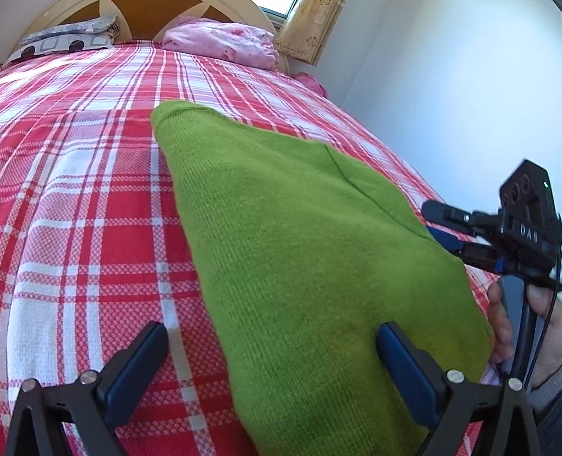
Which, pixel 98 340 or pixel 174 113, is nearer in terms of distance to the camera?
pixel 98 340

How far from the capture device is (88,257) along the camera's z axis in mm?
111

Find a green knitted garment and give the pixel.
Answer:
(299, 238)

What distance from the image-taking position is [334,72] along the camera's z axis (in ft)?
5.448

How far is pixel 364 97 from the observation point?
1692 millimetres

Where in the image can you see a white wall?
(462, 94)

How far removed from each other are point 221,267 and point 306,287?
0.033 m

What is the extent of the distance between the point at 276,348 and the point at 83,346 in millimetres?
89

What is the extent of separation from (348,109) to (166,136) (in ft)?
6.623

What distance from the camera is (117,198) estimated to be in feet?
0.495

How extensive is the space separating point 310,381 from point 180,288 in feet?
0.285

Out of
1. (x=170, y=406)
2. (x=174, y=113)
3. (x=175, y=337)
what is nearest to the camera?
(x=170, y=406)

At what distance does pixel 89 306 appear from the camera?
0.093 m

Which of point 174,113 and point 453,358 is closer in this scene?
point 453,358

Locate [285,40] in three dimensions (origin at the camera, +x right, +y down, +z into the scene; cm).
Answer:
(4.5, -120.0, 126.6)

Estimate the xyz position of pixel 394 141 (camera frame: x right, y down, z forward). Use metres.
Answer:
(0.759, -0.595, 1.499)

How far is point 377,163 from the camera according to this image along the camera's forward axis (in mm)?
442

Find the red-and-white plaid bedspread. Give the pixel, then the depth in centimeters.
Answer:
(73, 217), 12.4 centimeters

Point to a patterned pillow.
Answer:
(60, 41)

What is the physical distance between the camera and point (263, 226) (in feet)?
0.343

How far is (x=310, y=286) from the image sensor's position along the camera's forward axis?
0.094 meters
